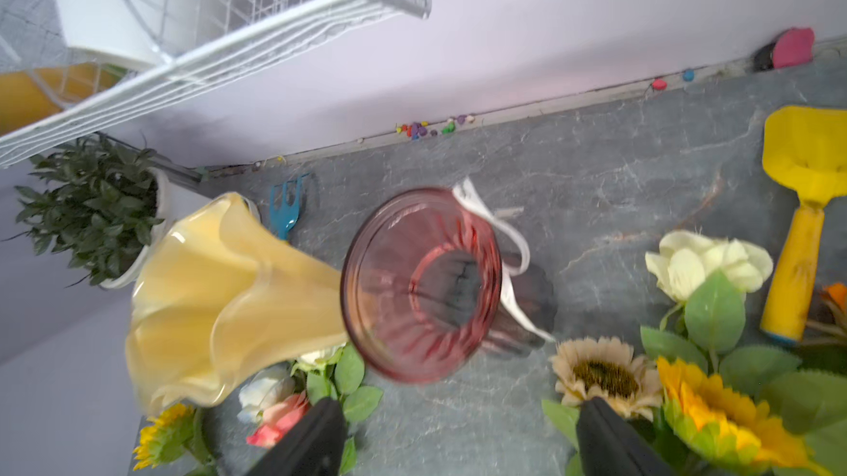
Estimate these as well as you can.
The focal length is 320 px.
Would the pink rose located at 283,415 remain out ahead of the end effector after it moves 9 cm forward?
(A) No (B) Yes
(B)
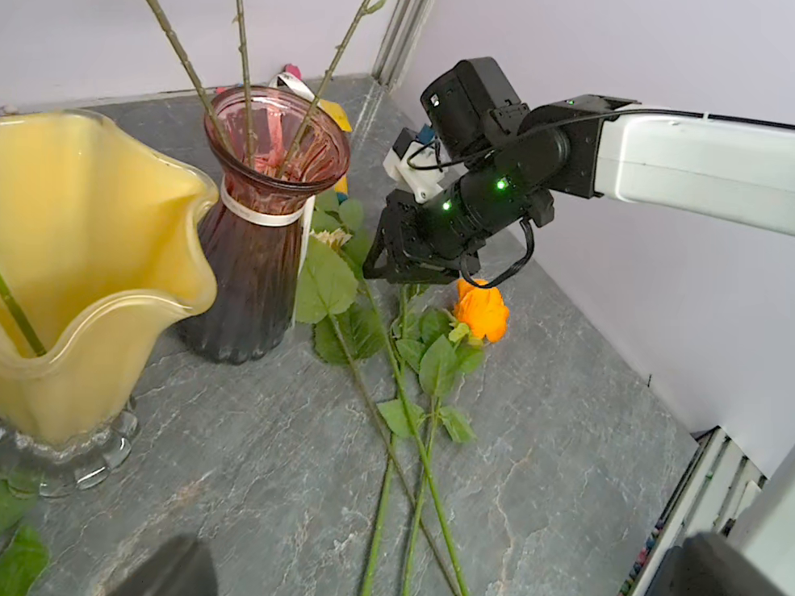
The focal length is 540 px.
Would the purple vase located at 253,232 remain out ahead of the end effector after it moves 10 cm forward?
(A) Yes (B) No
(A)
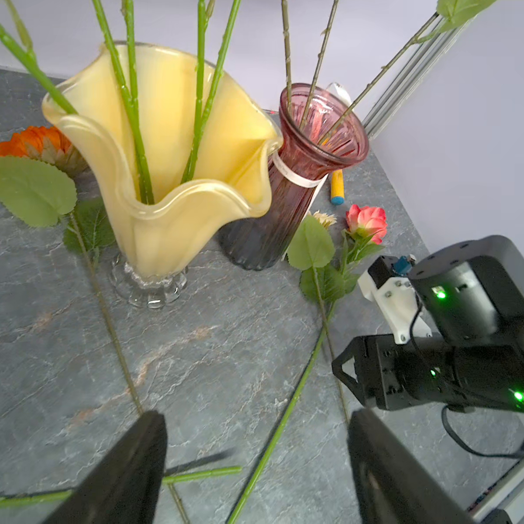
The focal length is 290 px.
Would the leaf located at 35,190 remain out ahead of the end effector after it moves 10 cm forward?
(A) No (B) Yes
(B)
